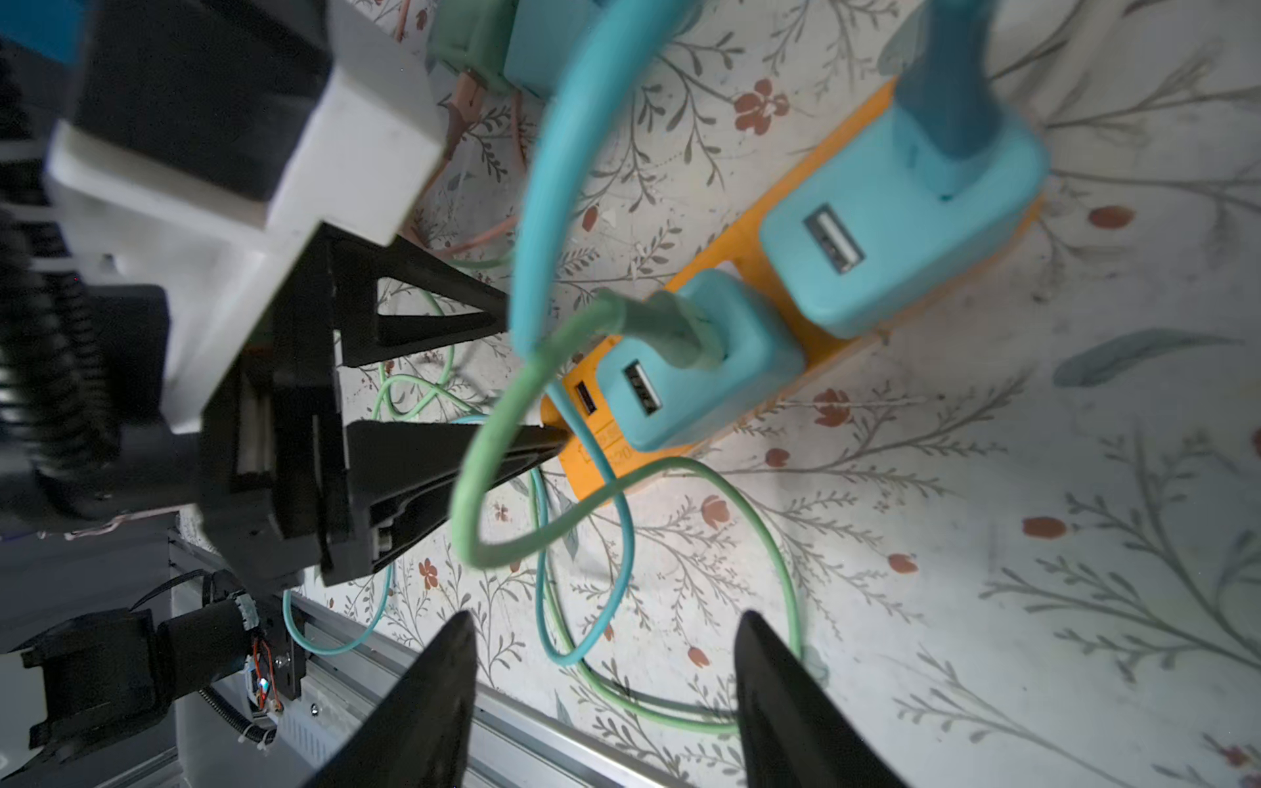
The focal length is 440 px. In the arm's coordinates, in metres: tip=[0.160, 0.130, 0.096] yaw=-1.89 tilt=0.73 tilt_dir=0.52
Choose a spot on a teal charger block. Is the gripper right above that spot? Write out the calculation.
Teal charger block: pixel (672, 408)
Where the gripper would land: (743, 529)
Offset right in the picture ~ 0.007 m, ignoring height (the point only appears left of the landing spot because of the viewpoint)
Offset up in the picture ~ 0.046 m
Picture right, in the arm's axes = (cos(yaw), sin(yaw)) = (cos(-1.89), sin(-1.89)) = (-0.314, -0.949)
Picture up, in the arm's axes = (-sin(yaw), cos(yaw)) = (0.949, -0.314)
Move = offset right * picture right + offset up * picture up = 0.007 * (-0.314, -0.949) + 0.046 * (0.949, -0.314) = (0.041, -0.021) m
New position = tip + move = (0.160, 0.130) + (0.041, -0.021) = (0.201, 0.109) m
Length of the move = sqrt(0.041**2 + (-0.021)**2) = 0.046 m
Lined up (within 0.02 m)? 0.046 >= 0.02, so no
